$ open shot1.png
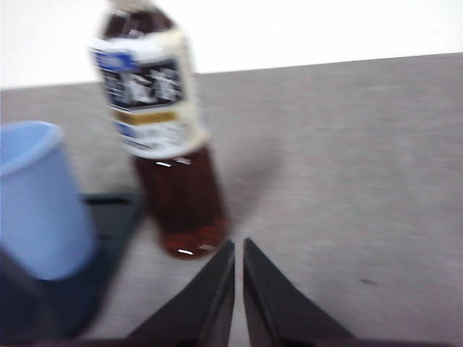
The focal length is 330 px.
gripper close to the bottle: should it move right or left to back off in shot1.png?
Right.

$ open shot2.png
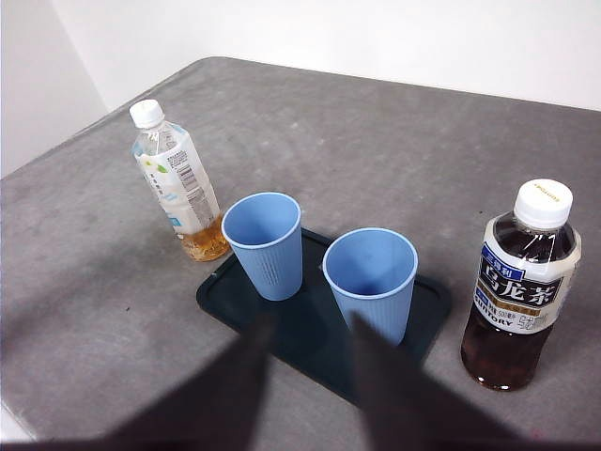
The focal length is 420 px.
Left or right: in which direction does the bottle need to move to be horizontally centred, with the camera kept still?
Left.

